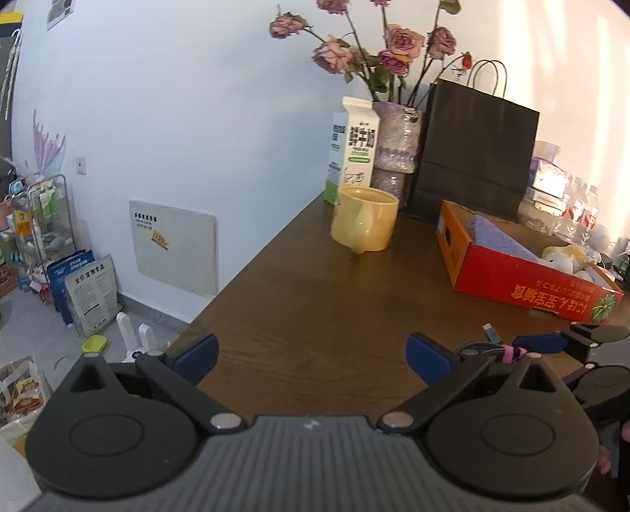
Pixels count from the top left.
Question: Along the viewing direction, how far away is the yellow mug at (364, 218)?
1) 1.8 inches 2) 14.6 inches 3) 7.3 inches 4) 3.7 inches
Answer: 2

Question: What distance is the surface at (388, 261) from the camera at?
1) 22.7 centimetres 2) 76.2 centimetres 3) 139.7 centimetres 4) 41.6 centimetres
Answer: 4

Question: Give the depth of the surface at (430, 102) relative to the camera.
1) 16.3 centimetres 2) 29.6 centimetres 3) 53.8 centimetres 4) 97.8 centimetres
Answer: 3

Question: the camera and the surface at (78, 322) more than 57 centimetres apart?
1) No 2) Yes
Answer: 2

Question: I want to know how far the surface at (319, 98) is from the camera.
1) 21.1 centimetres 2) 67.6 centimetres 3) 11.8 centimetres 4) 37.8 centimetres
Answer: 2

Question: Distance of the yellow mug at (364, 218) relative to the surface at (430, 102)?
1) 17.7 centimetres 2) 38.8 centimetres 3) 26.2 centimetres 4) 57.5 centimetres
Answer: 2

